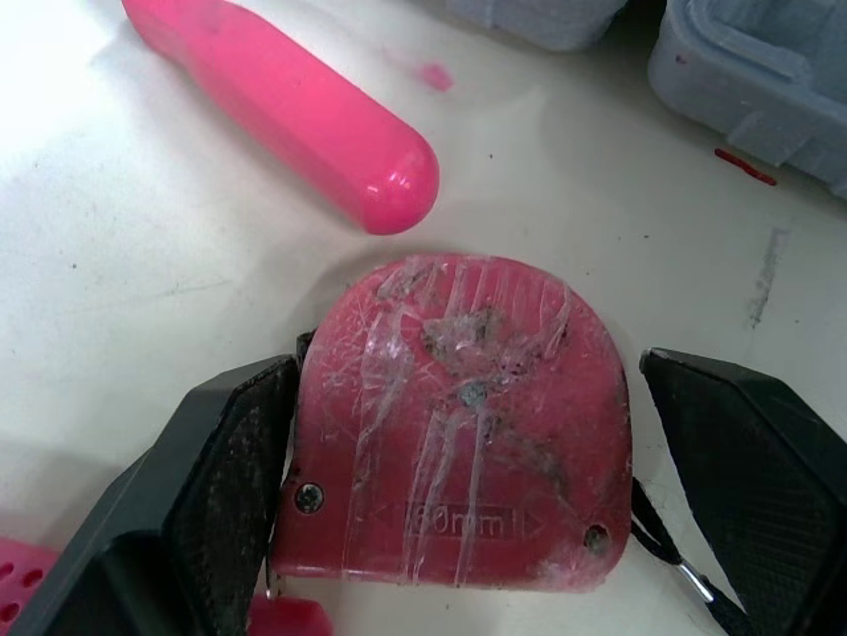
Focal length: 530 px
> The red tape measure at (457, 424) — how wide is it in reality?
5.4 cm
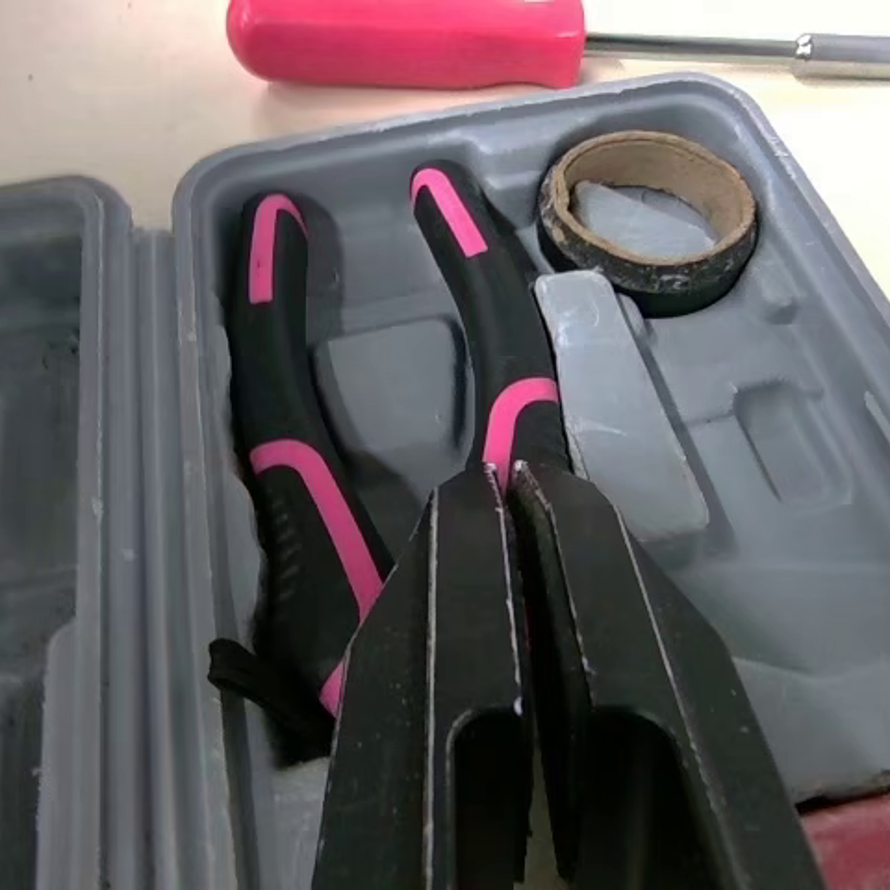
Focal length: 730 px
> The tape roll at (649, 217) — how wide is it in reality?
3.8 cm
